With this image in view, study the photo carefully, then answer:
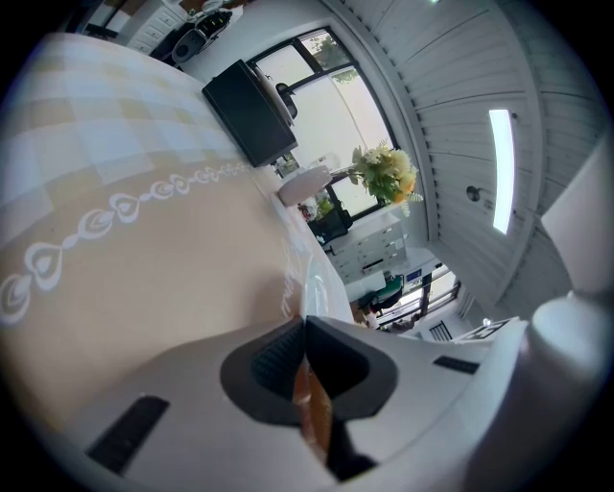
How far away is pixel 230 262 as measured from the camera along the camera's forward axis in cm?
11.1

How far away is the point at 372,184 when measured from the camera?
26.8cm

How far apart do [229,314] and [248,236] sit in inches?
3.37

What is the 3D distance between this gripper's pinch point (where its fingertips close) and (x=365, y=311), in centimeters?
304.9

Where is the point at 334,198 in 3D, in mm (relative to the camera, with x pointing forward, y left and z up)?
(2584, -543, 873)

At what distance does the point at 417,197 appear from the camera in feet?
0.836

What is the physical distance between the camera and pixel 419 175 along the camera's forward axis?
203.7 cm

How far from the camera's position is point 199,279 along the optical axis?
79 millimetres

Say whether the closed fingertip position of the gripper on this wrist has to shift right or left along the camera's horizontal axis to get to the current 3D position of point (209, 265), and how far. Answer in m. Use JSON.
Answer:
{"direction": "left", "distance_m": 0.075}

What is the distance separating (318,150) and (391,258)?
7.482ft

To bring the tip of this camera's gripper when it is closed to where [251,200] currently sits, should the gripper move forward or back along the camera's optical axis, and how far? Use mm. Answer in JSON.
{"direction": "forward", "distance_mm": 82}

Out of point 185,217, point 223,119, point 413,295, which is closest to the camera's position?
point 185,217

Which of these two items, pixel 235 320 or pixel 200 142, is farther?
pixel 200 142

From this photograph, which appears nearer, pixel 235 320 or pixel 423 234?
pixel 235 320

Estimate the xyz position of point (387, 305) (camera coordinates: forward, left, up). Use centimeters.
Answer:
(266.0, -171.1, -124.6)

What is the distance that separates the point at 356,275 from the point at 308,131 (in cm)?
261.4

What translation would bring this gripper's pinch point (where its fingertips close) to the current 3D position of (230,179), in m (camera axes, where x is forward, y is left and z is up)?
(0.052, 0.101, 0.137)

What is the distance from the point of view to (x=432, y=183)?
6.506ft

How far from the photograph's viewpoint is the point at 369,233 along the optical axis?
2.195 metres

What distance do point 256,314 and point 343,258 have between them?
2.357 m

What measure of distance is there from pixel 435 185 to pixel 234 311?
3.281 metres

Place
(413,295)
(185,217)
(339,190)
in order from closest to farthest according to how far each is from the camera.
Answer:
(185,217)
(339,190)
(413,295)

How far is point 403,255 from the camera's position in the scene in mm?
2344

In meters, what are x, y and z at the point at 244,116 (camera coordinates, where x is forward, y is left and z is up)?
(0.197, 0.109, 0.231)

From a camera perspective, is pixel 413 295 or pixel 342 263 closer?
pixel 342 263

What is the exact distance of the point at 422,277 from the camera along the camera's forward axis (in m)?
2.964

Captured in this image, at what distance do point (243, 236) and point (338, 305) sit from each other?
326mm
